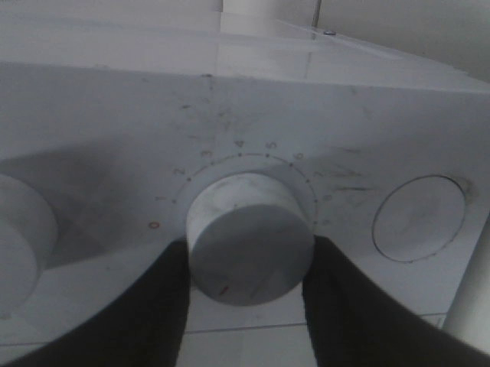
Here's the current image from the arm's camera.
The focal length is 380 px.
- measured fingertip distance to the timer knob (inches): 1
